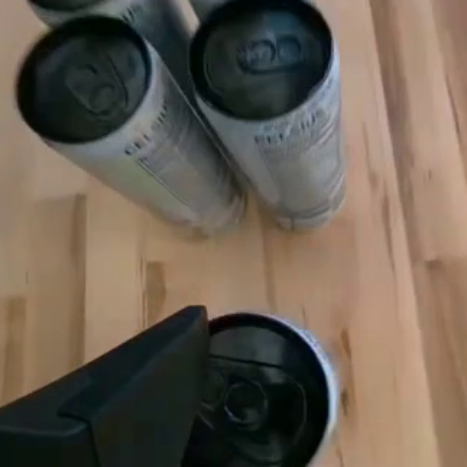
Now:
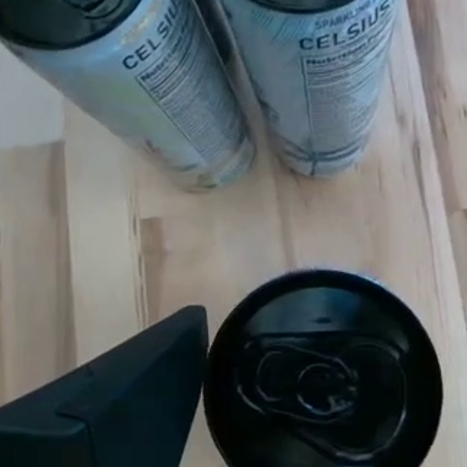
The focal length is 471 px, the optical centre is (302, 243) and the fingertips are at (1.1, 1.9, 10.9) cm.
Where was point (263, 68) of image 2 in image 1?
[235, 153]
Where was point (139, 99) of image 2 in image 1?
[139, 174]
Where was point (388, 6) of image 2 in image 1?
[323, 111]
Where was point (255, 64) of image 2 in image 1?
[229, 149]
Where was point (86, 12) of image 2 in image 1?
[99, 116]
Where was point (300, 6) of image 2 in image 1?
[252, 116]
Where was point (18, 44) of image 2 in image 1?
[49, 139]
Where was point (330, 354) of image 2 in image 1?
[256, 374]
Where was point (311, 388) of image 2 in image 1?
[234, 401]
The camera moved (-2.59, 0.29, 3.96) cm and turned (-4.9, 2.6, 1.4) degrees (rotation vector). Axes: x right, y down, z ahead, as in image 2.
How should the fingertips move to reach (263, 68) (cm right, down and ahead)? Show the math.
Same point in image 1: (235, 153)
Lens distortion: small
With the camera's turn undone = (235, 153) rotated by (4.9, -2.6, -1.4) degrees = (209, 112)
Disparity in x = 209 - 263 = -54 px
Pixels from centre = 209 - 302 = -93 px
Depth = (focal length × move right - pixels from centre × move ahead) / disparity = (471 × (-2.59) - (-93) × 3.96) / (-54) = (-1219.89 - (-368.28)) / (-54) = -851.61 / (-54) = 15.8 cm
Right of the camera = (x - centre x) × depth / focal length = (263 - 302) × 15.8 / 471 = -1.3 cm
Down from the camera = (y - centre y) × depth / focal length = (68 - 243) × 15.8 / 471 = -5.9 cm
From the fingertips = (right, down, depth) - fingertips = (-1.3, -5.9, 15.8) - (1.1, 1.9, 10.9) = (-2.4, -7.8, 4.9) cm
Between the fingers? no
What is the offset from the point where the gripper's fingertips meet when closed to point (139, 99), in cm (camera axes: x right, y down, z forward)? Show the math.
Same point in image 1: (139, 174)
Lens distortion: small
With the camera's turn undone = (139, 174) rotated by (4.9, -2.6, -1.4) degrees = (110, 135)
Disparity in y = 135 - 99 = 36 px
Pixels from centre = 135 - 243 = -108 px
Depth = (focal length × move down - pixels from centre × move ahead) / disparity = (471 × 0.29 - (-108) × 3.96) / 36 = (136.59 - (-427.68)) / 36 = 564.27 / 36 = 15.7 cm
Right of the camera = (x - centre x) × depth / focal length = (139 - 302) × 15.7 / 471 = -5.4 cm
Down from the camera = (y - centre y) × depth / focal length = (99 - 243) × 15.7 / 471 = -4.8 cm
From the fingertips = (right, down, depth) - fingertips = (-5.4, -4.8, 15.7) - (1.1, 1.9, 10.9) = (-6.5, -6.7, 4.8) cm
Between the fingers? no
